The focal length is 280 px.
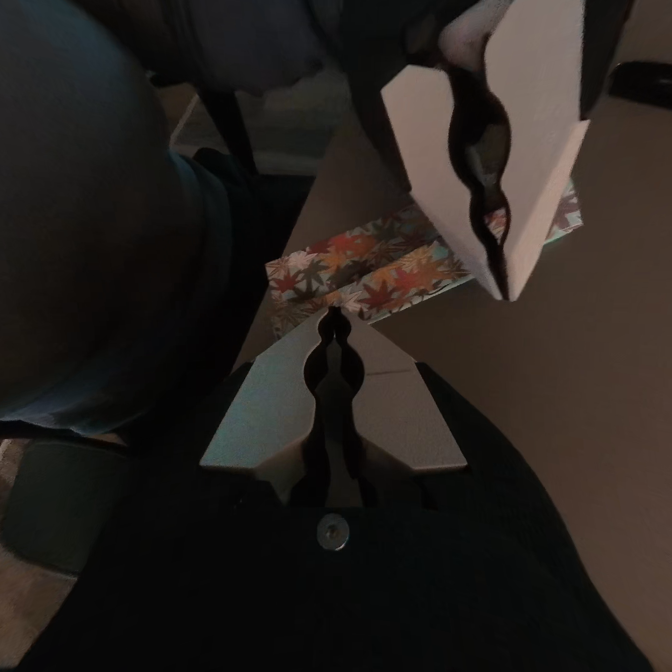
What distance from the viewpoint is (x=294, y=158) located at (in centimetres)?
130.6

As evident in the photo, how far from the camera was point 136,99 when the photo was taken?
8.67 inches

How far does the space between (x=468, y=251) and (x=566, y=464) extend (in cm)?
9.7

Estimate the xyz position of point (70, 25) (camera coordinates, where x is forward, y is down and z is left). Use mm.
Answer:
(189, -208, 178)

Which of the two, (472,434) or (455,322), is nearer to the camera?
(472,434)

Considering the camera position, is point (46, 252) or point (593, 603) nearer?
point (593, 603)

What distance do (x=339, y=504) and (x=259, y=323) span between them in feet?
0.341

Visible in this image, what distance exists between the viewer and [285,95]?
1442 millimetres

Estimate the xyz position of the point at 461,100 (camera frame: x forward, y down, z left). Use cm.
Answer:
(10.7, -8.9, -4.7)

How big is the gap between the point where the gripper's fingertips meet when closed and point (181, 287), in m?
0.196

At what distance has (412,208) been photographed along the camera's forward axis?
163mm

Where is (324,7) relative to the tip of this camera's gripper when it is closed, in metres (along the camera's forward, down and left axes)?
(0.028, -0.198, 0.007)

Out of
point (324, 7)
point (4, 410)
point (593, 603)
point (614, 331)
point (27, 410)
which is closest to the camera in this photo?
point (593, 603)

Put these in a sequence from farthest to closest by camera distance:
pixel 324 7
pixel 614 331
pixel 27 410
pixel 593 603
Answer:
pixel 27 410
pixel 324 7
pixel 614 331
pixel 593 603

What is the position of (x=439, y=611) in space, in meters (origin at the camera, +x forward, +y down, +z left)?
(0.041, 0.040, -0.015)

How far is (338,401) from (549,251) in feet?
0.420

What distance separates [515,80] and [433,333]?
0.317 ft

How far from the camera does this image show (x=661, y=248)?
12.7 centimetres

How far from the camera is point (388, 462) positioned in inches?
2.62

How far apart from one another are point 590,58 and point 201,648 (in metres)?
0.160

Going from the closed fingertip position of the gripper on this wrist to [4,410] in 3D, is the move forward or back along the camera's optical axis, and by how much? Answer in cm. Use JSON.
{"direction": "forward", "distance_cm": 5.7}

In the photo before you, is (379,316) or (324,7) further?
(324,7)

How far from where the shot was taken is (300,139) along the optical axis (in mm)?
1329

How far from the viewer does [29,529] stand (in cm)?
23.7

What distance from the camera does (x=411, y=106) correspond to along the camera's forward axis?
0.367 ft

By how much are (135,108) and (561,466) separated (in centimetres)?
35.5

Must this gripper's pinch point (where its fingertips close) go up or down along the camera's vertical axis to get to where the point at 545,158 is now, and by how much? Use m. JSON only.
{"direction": "up", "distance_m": 0.047}
